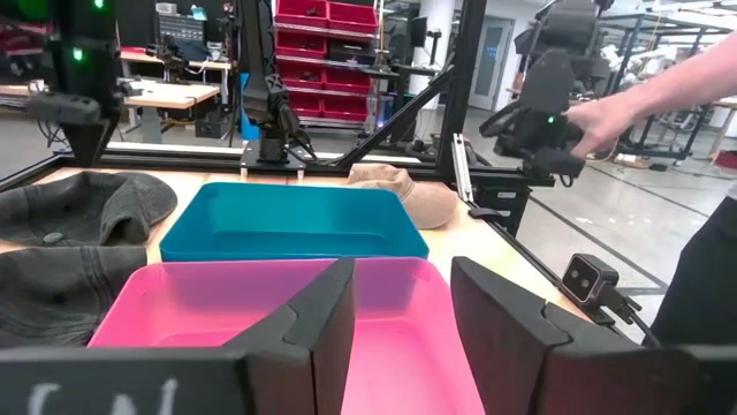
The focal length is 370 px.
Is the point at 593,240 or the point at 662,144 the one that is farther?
the point at 662,144

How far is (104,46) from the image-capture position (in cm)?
40.0

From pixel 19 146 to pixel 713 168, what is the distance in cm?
675.2

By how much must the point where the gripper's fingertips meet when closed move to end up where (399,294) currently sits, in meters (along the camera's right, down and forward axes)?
(0.017, 0.064, 0.264)

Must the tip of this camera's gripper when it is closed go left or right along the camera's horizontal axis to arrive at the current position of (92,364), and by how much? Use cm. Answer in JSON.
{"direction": "left", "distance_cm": 3.7}

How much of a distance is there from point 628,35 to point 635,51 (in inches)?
6.69

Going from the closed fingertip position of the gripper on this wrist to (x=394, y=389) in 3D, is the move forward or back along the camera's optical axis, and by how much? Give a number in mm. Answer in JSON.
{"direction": "forward", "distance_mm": 191}

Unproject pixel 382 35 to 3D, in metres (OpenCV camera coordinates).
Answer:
(0.106, -1.673, 3.530)

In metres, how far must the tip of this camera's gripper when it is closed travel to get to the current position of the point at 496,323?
0.037

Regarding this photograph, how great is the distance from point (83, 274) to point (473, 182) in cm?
70.3

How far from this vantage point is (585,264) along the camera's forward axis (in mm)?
426

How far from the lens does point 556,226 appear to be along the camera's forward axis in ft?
9.150

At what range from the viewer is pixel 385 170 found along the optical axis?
65.5 cm

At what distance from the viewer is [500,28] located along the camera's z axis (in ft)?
13.473

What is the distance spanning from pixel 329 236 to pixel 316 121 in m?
3.417

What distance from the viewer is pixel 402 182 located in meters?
0.622

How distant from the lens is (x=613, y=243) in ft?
8.586

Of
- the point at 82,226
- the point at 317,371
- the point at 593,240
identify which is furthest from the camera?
the point at 593,240

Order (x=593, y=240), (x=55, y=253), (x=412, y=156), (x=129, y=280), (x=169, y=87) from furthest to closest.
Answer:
(x=593, y=240) → (x=169, y=87) → (x=412, y=156) → (x=55, y=253) → (x=129, y=280)

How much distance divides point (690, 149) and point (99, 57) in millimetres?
5748

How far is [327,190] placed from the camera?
20.27 inches

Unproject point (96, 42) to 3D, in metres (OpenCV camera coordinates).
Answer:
(-0.293, -0.180, 0.392)

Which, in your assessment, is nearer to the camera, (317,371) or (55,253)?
(317,371)

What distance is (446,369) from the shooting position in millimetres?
317

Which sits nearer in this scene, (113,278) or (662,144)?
(113,278)

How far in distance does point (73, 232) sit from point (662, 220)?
12.943 ft

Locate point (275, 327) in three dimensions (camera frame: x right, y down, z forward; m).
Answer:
(-0.017, 0.020, 0.064)
